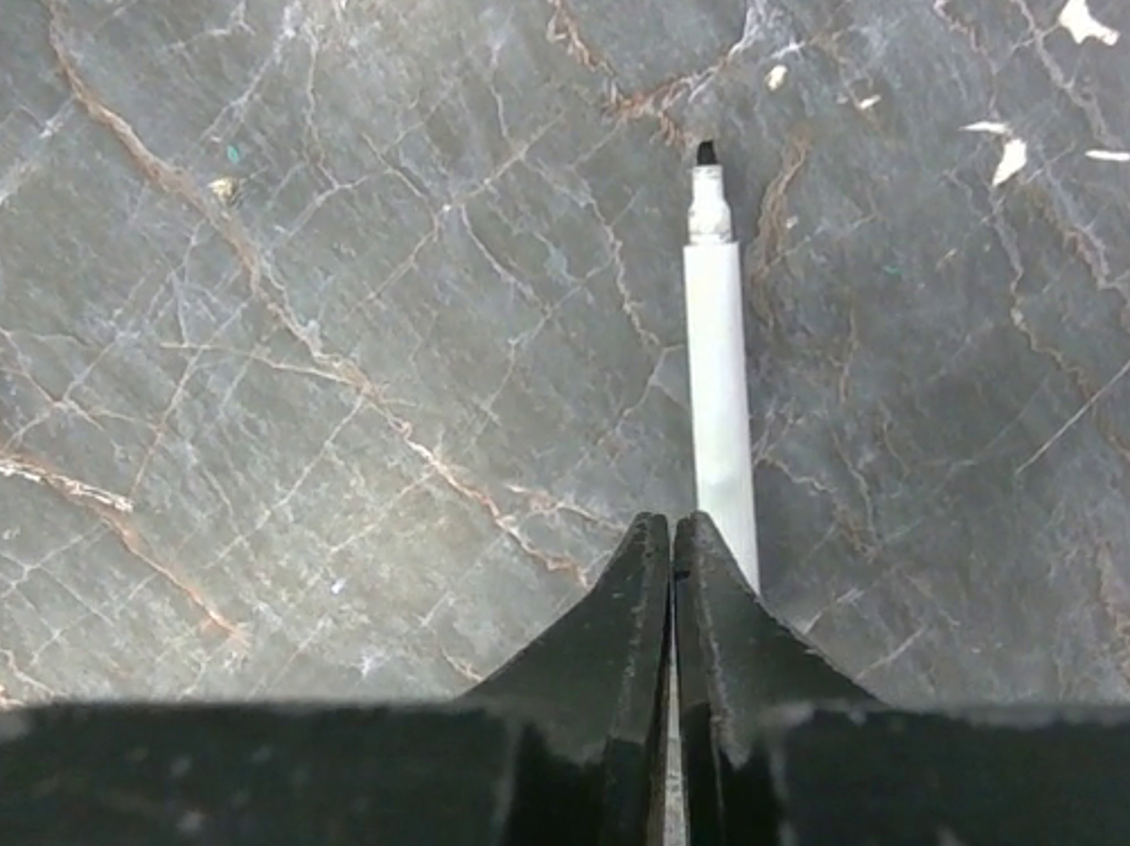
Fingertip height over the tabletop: 0.023 metres
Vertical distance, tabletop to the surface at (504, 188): 0.000 metres
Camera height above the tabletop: 0.164 metres
